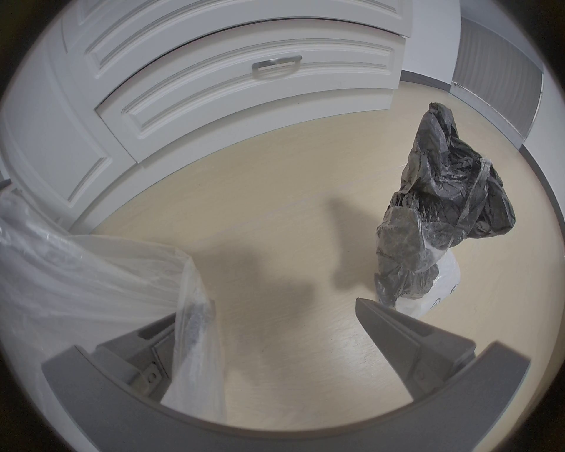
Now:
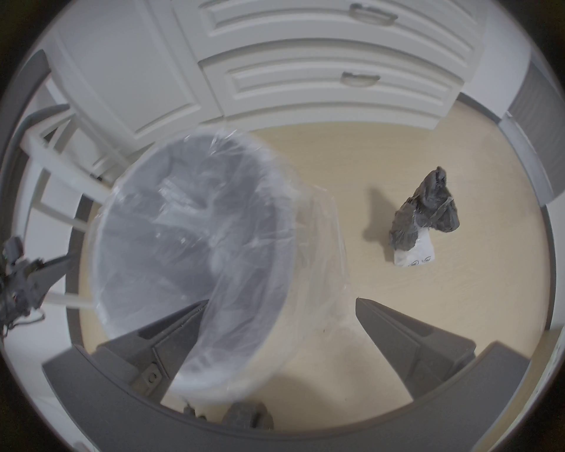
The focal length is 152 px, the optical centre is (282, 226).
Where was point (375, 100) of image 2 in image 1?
[307, 90]
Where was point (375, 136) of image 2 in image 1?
[321, 133]
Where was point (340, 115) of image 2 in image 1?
[271, 122]
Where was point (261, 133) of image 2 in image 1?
[184, 171]
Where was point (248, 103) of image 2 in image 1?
[156, 139]
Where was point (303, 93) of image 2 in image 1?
[213, 107]
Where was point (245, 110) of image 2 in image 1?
[156, 149]
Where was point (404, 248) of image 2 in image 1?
[414, 296]
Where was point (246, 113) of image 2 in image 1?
[160, 152]
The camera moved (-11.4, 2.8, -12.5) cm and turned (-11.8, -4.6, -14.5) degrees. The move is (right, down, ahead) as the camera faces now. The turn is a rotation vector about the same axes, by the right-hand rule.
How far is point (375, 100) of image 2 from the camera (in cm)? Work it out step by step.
Match in image 1: (307, 90)
Lens distortion: too large to triangulate
Depth ≈ 33.7 cm
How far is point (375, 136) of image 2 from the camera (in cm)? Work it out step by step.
Match in image 1: (321, 133)
Lens distortion: too large to triangulate
Depth ≈ 40.1 cm
